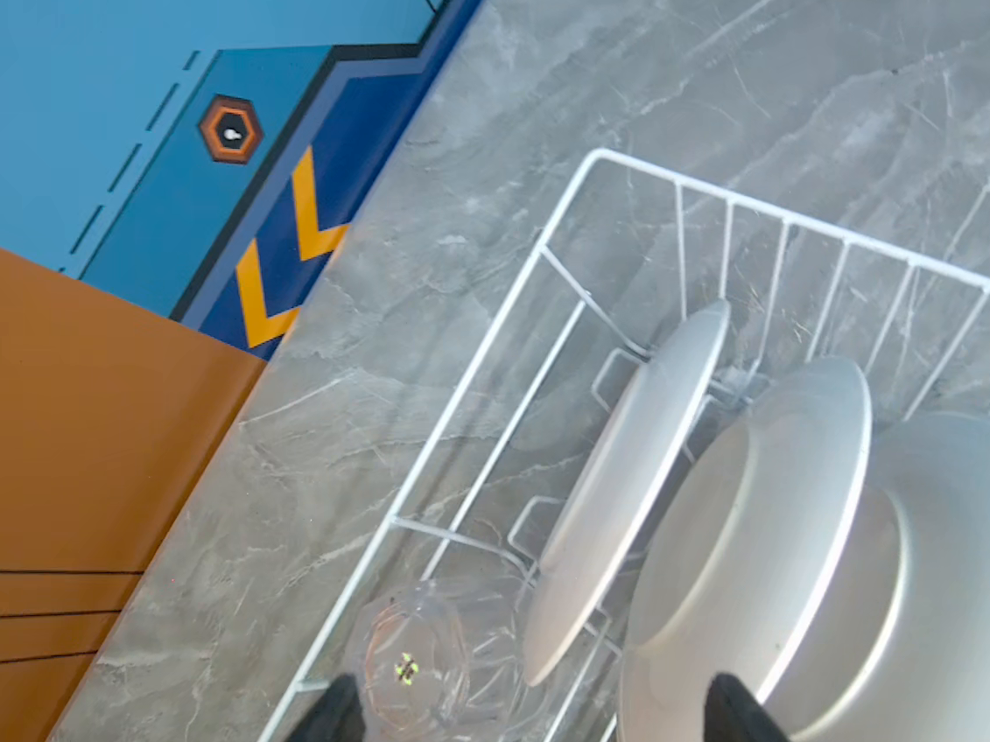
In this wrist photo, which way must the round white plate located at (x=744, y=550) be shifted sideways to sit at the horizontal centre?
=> Left
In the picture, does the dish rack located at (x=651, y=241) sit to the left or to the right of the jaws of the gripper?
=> Right
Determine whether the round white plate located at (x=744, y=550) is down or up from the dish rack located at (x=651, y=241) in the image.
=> Down
